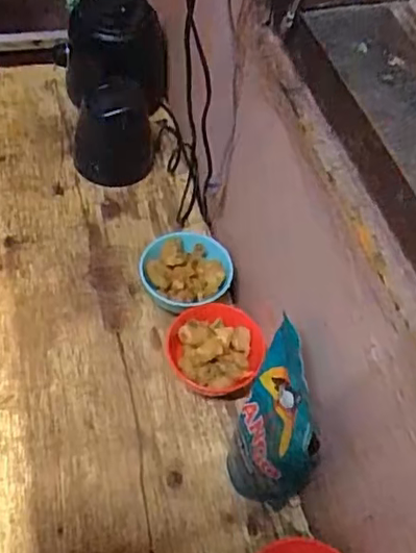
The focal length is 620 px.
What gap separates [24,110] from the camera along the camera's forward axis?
966 millimetres

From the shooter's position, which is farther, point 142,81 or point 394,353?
point 142,81

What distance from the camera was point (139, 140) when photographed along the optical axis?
0.946 m

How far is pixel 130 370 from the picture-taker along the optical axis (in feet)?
2.370

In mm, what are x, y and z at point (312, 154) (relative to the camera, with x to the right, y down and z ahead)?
(84, -98, 499)

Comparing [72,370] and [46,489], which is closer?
[46,489]

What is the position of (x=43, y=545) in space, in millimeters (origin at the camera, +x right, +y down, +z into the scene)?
(-162, 264, 603)

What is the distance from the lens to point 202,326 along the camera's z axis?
728 mm

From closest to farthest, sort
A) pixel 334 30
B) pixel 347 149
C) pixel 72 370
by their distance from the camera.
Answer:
1. pixel 347 149
2. pixel 334 30
3. pixel 72 370

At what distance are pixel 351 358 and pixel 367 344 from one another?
0.129 ft

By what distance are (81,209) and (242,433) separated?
16.39 inches

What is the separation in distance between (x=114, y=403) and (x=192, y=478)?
0.119m

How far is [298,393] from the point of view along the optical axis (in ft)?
1.716

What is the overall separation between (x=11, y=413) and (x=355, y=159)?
0.453 m

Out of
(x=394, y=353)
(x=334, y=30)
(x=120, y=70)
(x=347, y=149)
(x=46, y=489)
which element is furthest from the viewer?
(x=120, y=70)

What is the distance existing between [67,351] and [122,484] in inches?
6.72

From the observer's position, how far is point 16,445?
0.655 meters

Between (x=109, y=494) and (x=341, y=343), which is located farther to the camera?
(x=109, y=494)

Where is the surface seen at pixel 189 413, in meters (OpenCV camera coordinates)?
(-0.021, 0.155, 0.697)

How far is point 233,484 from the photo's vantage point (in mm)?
655

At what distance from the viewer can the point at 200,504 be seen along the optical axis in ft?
2.116

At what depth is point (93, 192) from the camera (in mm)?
880

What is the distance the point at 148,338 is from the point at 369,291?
364mm
